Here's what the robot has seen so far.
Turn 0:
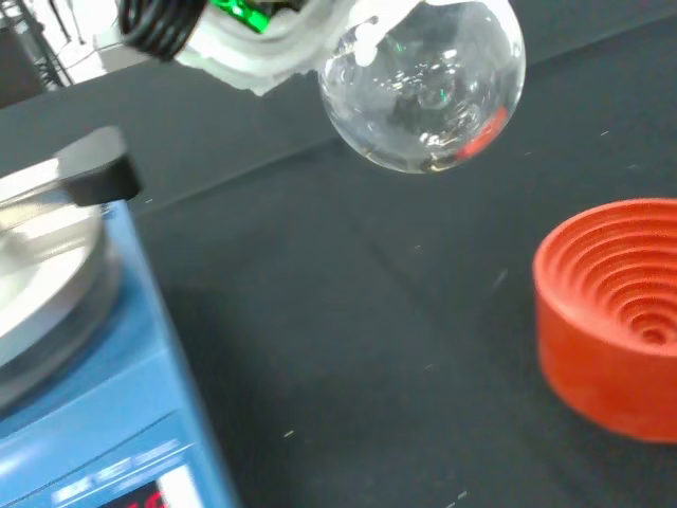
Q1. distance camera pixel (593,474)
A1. The camera depth at pixel (593,474) is 9.8 in.

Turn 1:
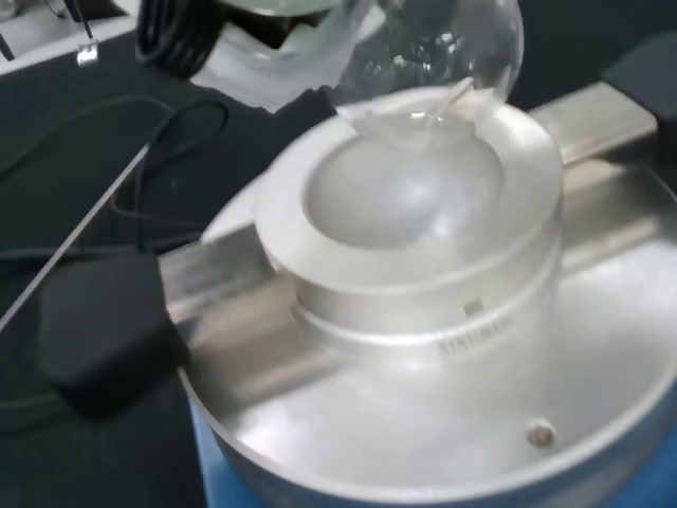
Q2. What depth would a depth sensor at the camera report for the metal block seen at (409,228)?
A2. Judging by eye, the metal block seen at (409,228) is 6.6 in from the camera.

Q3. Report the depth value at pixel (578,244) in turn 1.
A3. Measured from the camera, pixel (578,244) in turn 1 is 6.8 in away.

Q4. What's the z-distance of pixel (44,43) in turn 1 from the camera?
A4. From the lens, pixel (44,43) in turn 1 is about 108.0 in away.

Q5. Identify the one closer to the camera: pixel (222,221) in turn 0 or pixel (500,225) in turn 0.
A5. Of pixel (222,221) in turn 0 and pixel (500,225) in turn 0, the camera is closer to pixel (500,225) in turn 0.

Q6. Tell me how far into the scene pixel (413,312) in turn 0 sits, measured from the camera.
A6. Seen from the camera, pixel (413,312) in turn 0 lies at a depth of 13.2 in.

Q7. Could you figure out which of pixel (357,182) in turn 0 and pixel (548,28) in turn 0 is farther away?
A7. Of pixel (357,182) in turn 0 and pixel (548,28) in turn 0, the more remote from the camera is pixel (548,28) in turn 0.

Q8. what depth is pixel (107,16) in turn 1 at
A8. The distance from the camera to pixel (107,16) in turn 1 is 110.3 in.

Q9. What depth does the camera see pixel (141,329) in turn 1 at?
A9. The camera depth at pixel (141,329) in turn 1 is 5.9 in.

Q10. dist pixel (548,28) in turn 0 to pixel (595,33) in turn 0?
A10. The segment joining pixel (548,28) in turn 0 and pixel (595,33) in turn 0 has a length of 1.7 in.

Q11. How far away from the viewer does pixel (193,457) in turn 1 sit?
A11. Along the camera's viewing axis, pixel (193,457) in turn 1 is 10.4 in out.

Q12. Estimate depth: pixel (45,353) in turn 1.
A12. The range from the camera to pixel (45,353) in turn 1 is 5.9 in.

